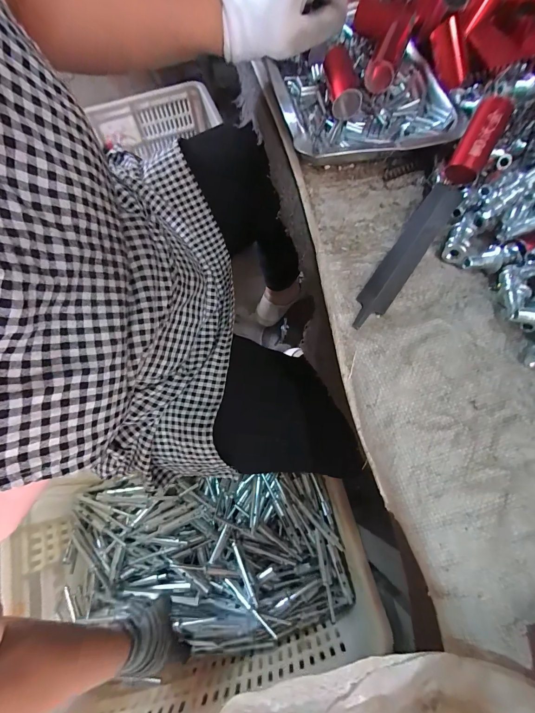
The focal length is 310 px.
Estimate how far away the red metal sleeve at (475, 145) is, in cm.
27.3
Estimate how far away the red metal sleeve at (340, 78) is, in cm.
32.2
